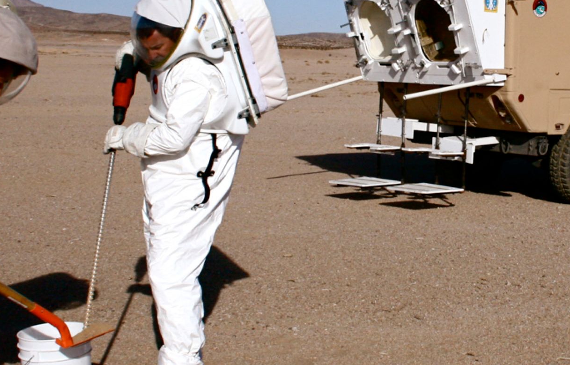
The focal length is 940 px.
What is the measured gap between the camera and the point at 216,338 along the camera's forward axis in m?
6.12

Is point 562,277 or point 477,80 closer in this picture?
point 562,277

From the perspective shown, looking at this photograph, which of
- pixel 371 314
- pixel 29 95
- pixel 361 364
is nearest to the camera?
pixel 361 364

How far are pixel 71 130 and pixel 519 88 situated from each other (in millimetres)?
9250

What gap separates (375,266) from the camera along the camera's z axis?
809 cm

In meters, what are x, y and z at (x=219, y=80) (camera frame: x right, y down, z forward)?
(-0.35, -0.54, 4.97)

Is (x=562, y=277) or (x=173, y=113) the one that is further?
(x=562, y=277)

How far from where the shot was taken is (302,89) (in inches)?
1173

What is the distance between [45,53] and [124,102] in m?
53.1

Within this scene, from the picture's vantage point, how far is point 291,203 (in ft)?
35.7

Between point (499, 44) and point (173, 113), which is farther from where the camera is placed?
point (499, 44)

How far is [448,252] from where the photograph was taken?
8.69 m

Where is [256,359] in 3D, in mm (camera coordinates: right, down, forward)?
(-176, 1085, 5750)

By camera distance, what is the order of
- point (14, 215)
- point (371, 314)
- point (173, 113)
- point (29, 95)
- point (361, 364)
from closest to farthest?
point (173, 113)
point (361, 364)
point (371, 314)
point (14, 215)
point (29, 95)

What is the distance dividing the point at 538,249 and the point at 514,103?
85.5 inches

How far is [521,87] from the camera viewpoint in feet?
34.4

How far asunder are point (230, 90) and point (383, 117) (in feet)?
25.5

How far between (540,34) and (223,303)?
218 inches

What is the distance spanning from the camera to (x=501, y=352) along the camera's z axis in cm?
601

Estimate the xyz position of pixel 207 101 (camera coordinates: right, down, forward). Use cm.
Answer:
(-40, -42, 484)

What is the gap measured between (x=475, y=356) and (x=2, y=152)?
983cm

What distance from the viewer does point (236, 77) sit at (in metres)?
5.07

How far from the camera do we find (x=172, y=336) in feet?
16.2
